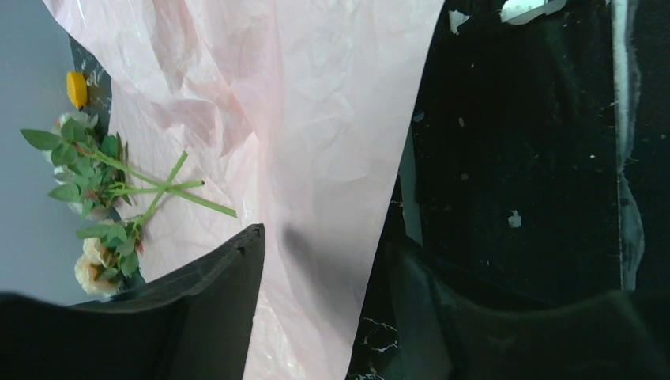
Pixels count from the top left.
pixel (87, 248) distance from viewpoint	52.8 centimeters.
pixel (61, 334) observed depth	4.1 centimeters.
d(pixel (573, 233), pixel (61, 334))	16.5 centimeters.
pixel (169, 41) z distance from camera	20.8 centimeters.
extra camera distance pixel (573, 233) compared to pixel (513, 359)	8.7 centimeters.
